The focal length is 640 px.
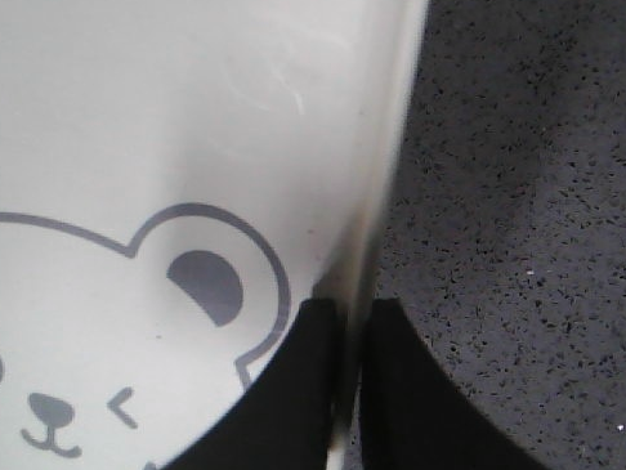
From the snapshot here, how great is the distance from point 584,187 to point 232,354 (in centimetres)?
16.6

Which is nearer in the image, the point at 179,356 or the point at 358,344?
the point at 358,344

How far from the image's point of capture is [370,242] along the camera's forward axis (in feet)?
0.387

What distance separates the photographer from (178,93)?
145 mm

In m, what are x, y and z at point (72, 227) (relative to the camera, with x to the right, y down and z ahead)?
(-0.060, -0.002, 0.165)

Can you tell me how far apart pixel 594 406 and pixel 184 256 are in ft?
0.601

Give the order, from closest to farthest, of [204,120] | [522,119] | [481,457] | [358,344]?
[481,457]
[358,344]
[204,120]
[522,119]

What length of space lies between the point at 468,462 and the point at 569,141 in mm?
213

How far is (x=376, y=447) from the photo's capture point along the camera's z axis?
3.60 inches

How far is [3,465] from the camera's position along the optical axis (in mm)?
186

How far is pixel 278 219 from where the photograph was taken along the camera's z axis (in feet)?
0.488

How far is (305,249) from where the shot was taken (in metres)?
0.147

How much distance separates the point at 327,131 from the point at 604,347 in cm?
18.0

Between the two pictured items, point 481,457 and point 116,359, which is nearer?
point 481,457

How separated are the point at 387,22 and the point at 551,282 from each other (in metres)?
0.174

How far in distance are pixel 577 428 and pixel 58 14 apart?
0.234 meters

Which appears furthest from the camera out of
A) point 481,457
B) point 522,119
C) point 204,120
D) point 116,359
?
point 522,119

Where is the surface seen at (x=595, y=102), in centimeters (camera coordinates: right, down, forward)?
(11.5, -5.4, 24.9)

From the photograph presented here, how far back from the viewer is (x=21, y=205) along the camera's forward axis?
0.168m

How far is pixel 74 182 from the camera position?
6.44 inches

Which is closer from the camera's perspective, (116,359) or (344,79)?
(344,79)

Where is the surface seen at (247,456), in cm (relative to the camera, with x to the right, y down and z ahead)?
(-0.7, 2.4, 7.1)

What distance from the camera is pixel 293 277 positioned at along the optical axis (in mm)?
150
